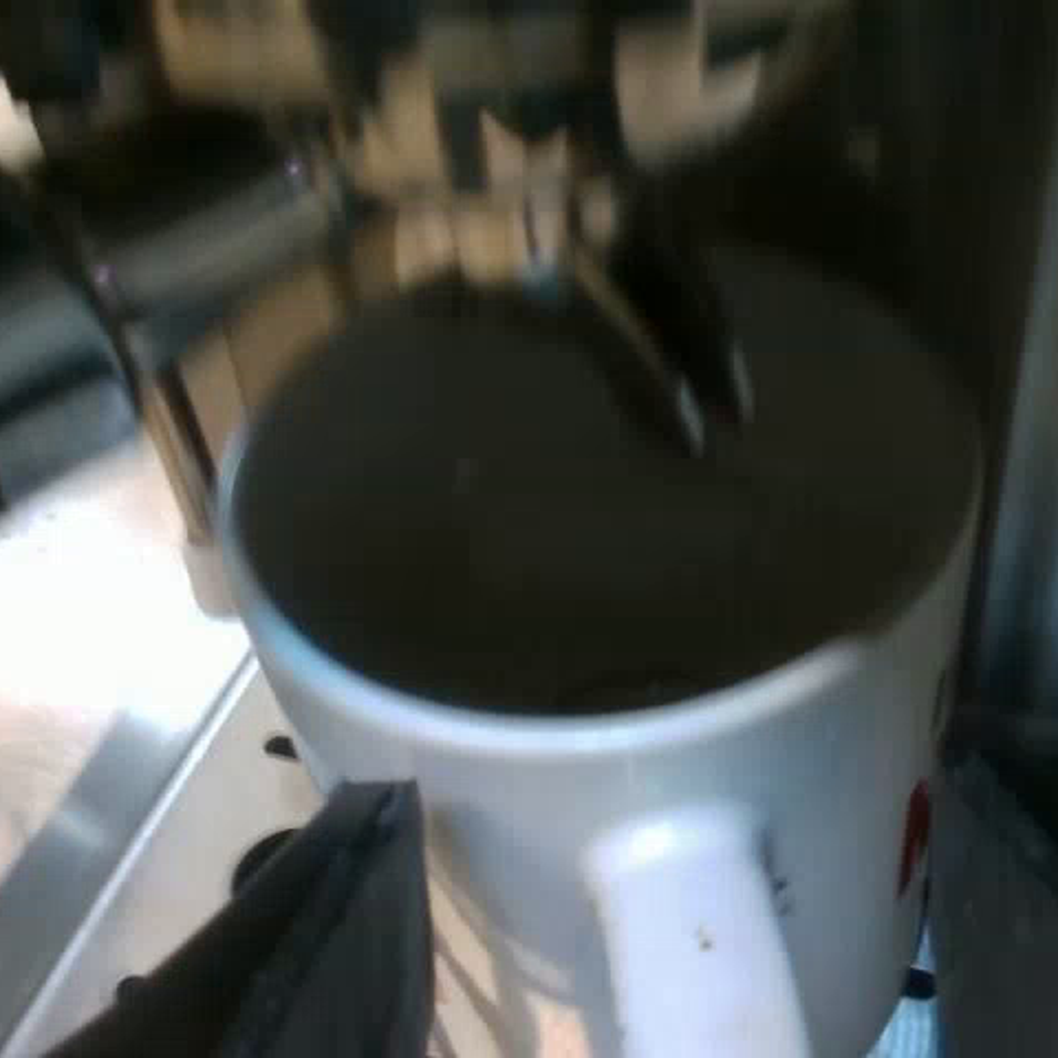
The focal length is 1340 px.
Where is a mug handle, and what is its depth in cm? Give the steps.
Position in the image: (677, 880)
Edges: (610, 960), (778, 925)
Apparent span = sqrt((778 - 610)^2 + (960 - 925)^2) = 172 px
Actual span: about 1.5 cm
Depth = focal length * actual span / apparent span = 1340 * 1.5 / 172 = 11.7 cm
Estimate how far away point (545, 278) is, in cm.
12.6
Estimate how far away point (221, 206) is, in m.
0.10
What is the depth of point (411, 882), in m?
0.12
